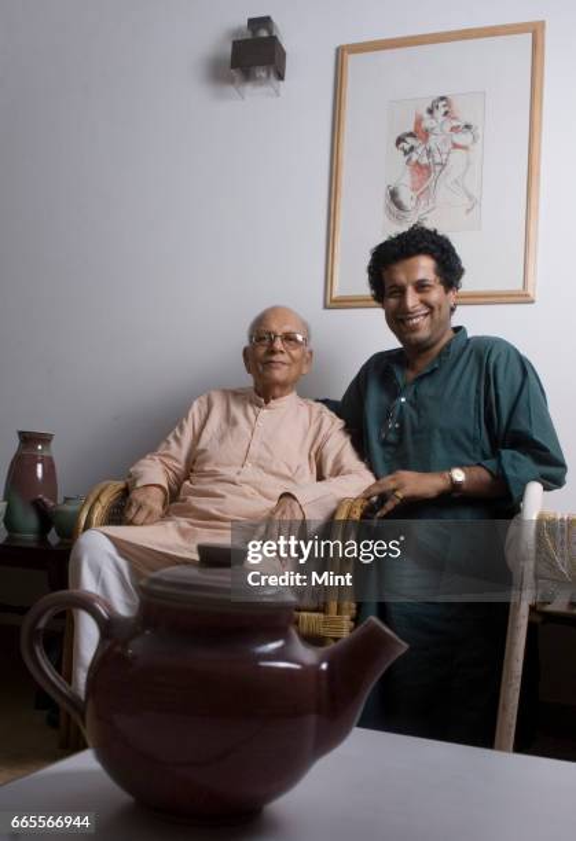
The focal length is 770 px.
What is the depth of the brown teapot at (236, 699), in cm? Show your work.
Edge pixels: (21, 649), (404, 649)
Physical size ≈ 28.7 cm
Apparent size = 404 - 21 = 383 px
Distance from the camera = focal length * physical size / apparent size = 770 * 28.7 / 383 = 57.7 cm
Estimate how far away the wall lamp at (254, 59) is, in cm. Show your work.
Edge pixels: (258, 16), (258, 87)
Physical size ≈ 27.0 cm
Apparent size = 87 - 16 = 71 px
Distance from the camera = focal length * physical size / apparent size = 770 * 27.0 / 71 = 292.8 cm
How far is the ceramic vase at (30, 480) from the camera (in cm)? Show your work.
Edge pixels: (38, 432), (26, 542)
Physical size ≈ 36.9 cm
Apparent size = sqrt((38 - 26)^2 + (542 - 432)^2) = 111 px
Distance from the camera = focal length * physical size / apparent size = 770 * 36.9 / 111 = 256.0 cm
